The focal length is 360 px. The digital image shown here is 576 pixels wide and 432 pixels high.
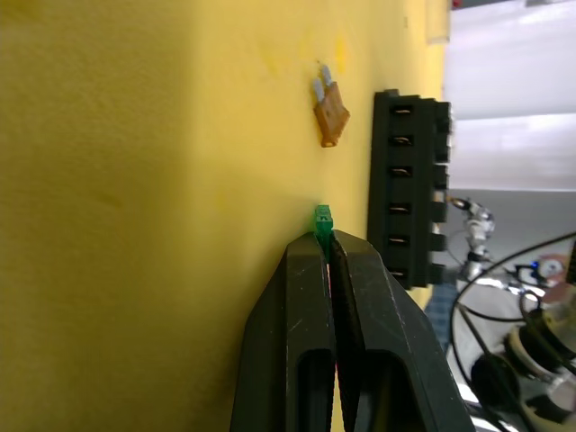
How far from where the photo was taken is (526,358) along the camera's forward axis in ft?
1.215

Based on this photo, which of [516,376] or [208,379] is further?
[516,376]

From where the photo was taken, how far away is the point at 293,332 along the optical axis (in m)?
0.059

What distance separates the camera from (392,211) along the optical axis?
0.591 feet

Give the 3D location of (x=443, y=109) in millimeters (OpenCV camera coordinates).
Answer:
(76, -48, 171)

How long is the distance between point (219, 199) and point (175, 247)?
0.014 metres

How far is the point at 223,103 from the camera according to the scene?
0.073 m

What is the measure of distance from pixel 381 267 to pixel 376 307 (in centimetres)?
1.1

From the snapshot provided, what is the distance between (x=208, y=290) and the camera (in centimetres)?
7.0

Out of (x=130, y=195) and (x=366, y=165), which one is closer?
(x=130, y=195)

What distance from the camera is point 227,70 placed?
7.3 centimetres

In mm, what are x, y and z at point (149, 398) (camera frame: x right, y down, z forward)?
(-24, 34, 61)

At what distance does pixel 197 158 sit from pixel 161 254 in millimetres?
19

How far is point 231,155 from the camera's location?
75 millimetres

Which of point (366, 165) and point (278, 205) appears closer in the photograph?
point (278, 205)

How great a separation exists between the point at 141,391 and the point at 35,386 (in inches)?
0.65

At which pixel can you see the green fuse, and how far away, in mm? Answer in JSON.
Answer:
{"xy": [323, 220], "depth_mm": 101}

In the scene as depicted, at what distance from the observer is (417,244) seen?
0.172m
